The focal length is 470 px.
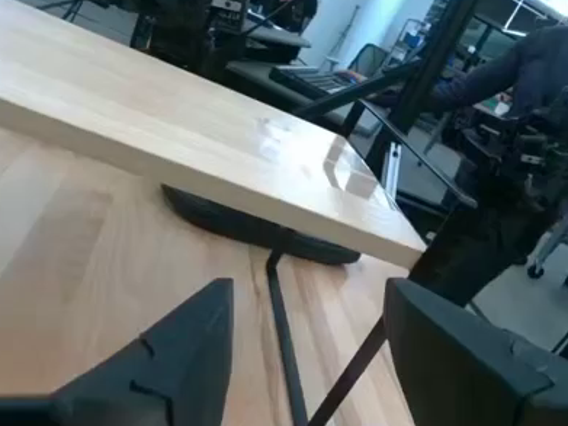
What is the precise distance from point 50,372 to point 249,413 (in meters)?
0.113

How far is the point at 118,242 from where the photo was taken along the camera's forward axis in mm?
369

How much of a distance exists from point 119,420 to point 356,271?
47.4cm

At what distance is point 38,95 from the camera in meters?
0.202

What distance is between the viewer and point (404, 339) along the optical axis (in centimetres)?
9.5

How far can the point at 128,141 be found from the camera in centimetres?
20.3

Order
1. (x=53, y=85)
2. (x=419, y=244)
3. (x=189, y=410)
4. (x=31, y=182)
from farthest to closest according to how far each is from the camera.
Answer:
(x=31, y=182)
(x=419, y=244)
(x=53, y=85)
(x=189, y=410)

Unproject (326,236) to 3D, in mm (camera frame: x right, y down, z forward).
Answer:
(21, 12, 240)

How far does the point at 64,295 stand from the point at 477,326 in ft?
0.909

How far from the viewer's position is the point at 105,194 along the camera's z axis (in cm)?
42.0

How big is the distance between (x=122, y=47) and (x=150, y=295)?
182 millimetres

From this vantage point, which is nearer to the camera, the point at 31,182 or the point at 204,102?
the point at 204,102

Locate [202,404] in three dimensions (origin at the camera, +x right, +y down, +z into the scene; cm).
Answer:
(-1.3, 3.1, 7.5)

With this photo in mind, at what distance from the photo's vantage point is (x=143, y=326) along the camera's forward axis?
0.994 feet

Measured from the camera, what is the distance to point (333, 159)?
34.0cm

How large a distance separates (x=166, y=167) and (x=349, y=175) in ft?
0.490

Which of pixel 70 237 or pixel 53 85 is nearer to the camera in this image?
pixel 53 85

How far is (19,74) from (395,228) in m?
0.206

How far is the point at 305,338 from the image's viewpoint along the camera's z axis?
36.6 centimetres

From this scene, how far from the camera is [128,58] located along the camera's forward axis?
322mm

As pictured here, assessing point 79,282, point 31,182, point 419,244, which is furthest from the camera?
point 31,182

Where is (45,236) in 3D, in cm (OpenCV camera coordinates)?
(-17.4, 1.7, 33.6)

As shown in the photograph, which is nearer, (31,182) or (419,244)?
(419,244)
